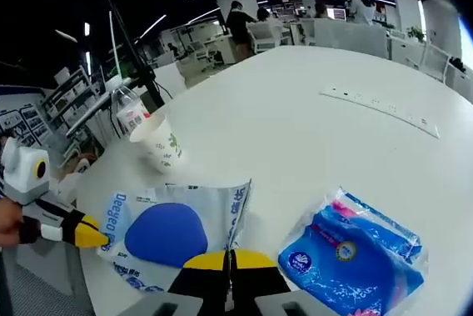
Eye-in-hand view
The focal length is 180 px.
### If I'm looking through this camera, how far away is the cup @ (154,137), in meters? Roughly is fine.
Around 0.23 m

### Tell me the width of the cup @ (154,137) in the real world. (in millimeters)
Around 49 mm

